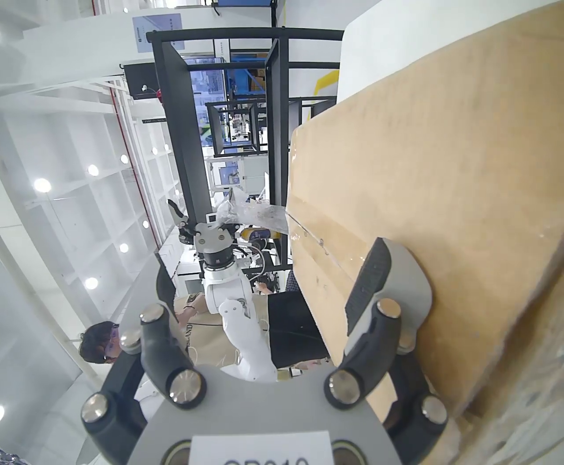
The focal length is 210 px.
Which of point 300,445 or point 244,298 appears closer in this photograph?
point 300,445

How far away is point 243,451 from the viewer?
5.0cm

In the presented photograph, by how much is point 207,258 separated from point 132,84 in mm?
4372

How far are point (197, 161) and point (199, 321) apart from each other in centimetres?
70.0

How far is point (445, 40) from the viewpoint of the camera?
0.218m

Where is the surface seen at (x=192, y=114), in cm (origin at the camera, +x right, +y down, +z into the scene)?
(-36.0, -46.6, 82.0)

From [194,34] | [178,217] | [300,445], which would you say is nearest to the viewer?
[300,445]

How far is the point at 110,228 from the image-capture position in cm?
443.2

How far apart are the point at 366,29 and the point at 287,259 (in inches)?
27.73

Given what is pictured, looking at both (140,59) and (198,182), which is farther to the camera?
(140,59)

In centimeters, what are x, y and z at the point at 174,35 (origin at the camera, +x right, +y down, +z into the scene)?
(-27.9, -51.0, 50.3)

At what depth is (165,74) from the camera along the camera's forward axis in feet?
1.840

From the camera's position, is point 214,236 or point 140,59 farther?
point 140,59

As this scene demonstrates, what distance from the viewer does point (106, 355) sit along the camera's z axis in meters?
0.886

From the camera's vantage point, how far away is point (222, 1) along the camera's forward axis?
2824 mm

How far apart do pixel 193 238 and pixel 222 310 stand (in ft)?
0.547

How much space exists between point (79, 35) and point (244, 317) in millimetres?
4772

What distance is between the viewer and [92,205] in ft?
13.373

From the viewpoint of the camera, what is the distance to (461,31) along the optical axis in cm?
19.7

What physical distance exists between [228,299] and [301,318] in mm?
613

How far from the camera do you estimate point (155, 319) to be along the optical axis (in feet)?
0.234

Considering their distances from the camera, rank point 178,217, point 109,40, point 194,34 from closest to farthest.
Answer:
point 178,217
point 194,34
point 109,40

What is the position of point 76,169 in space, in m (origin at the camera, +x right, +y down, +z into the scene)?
(-3.875, -1.167, 3.687)
